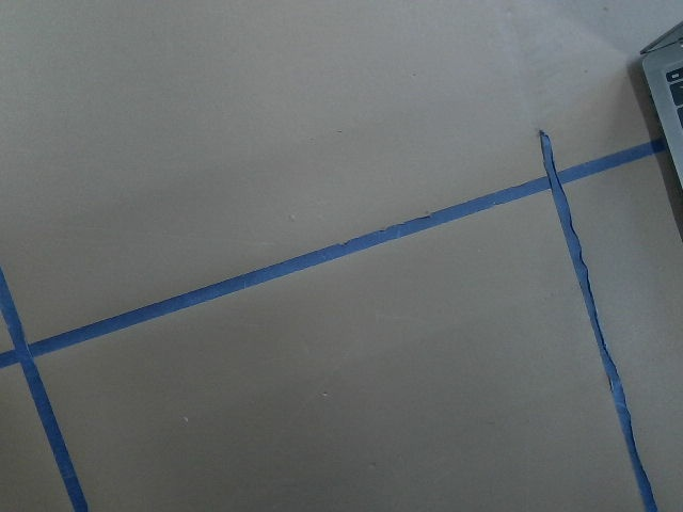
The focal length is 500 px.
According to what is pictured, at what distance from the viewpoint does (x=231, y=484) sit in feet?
1.187

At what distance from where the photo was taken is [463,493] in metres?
0.374

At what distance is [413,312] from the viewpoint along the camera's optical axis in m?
0.368

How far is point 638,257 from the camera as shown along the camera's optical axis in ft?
1.244

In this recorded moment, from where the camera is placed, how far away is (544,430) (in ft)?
1.238

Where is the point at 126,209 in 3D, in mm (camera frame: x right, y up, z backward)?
(-153, 35, -352)

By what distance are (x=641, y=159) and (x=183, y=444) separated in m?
0.403

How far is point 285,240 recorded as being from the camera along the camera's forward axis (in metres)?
0.360

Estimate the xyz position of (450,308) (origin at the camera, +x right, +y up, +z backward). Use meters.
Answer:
(0.081, -0.037, -0.370)

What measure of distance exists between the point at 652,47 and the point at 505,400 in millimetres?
280

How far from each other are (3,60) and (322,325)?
29.1cm

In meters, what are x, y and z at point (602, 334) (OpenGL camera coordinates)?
(0.199, -0.058, -0.379)

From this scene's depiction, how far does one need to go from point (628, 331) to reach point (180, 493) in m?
0.356

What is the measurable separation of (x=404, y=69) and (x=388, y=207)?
0.101 m

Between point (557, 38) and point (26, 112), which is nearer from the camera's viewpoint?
point (26, 112)

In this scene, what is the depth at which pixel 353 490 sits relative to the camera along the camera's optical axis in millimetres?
368

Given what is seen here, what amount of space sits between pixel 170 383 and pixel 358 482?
0.511 feet

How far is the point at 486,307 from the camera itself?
1.220 feet

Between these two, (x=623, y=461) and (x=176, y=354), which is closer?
(x=176, y=354)

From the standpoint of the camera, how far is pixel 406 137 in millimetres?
365

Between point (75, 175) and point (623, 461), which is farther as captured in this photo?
point (623, 461)
